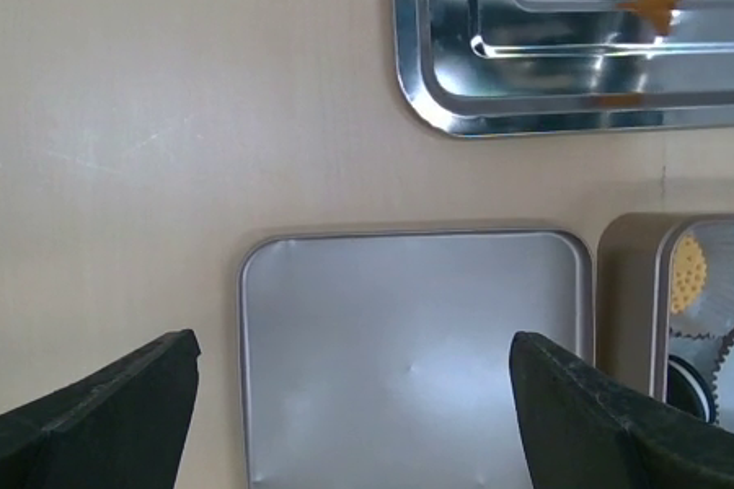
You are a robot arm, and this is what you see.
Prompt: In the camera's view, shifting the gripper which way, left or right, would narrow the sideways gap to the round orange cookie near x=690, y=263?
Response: Right

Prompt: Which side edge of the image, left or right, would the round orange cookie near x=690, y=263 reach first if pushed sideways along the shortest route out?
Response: Right

